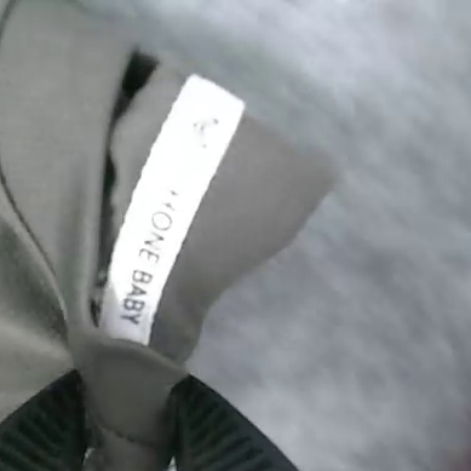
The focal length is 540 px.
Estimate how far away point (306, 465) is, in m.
0.14
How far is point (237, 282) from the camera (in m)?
0.12
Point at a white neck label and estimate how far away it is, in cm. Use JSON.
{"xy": [155, 206], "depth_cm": 10.7}
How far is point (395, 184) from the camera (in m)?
0.11
